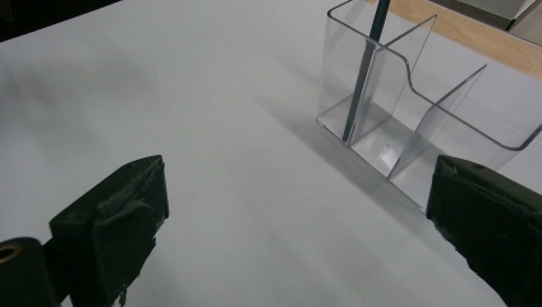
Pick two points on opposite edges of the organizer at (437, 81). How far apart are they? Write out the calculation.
Physical span ~ 12.2 cm
Edges: (325, 49), (507, 161)
Apparent span = sqrt((507 - 325)**2 + (161 - 49)**2) = 214 px
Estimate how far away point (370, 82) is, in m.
0.174
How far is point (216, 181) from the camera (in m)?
0.226
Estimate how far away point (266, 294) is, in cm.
17.7
